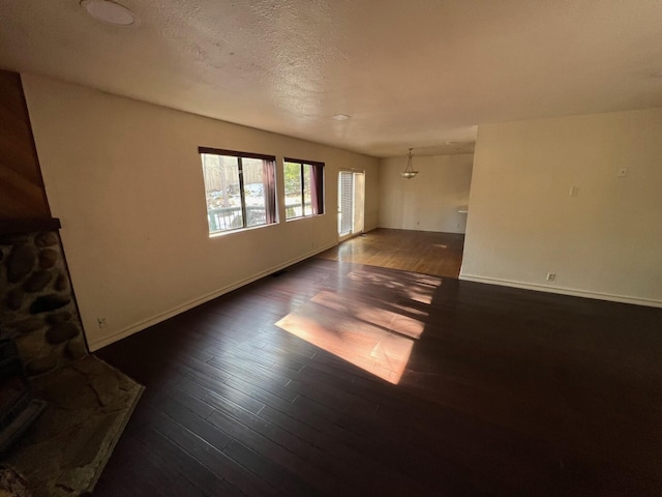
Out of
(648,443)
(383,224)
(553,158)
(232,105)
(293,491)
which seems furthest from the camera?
(383,224)

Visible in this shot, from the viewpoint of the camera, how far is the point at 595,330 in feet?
9.53

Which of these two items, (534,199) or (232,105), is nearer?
(232,105)

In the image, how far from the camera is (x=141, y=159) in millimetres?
2785

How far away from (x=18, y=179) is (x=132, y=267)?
1.11 meters

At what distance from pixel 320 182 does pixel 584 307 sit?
4950 millimetres

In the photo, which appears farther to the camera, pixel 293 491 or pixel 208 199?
pixel 208 199

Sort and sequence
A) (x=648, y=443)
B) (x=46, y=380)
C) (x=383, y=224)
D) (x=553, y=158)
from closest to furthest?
(x=648, y=443), (x=46, y=380), (x=553, y=158), (x=383, y=224)

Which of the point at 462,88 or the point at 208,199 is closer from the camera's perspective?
the point at 462,88

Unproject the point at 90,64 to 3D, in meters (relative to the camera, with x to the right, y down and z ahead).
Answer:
(-1.70, -1.30, 1.87)

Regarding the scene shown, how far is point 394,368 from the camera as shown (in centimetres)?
230

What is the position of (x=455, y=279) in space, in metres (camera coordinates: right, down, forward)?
(2.10, 0.51, 4.46)

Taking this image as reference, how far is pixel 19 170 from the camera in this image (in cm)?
204

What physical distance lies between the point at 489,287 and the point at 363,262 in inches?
89.2

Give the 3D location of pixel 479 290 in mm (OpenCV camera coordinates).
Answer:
(2241, 632, 4000)

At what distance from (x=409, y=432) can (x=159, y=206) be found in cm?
323

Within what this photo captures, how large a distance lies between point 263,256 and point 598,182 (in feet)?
16.1

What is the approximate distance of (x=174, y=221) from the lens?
317cm

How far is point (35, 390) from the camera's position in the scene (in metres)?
2.03

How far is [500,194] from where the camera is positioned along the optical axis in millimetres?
3988

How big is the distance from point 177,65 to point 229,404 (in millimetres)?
2463

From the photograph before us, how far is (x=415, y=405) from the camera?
192cm

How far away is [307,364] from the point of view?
7.70ft
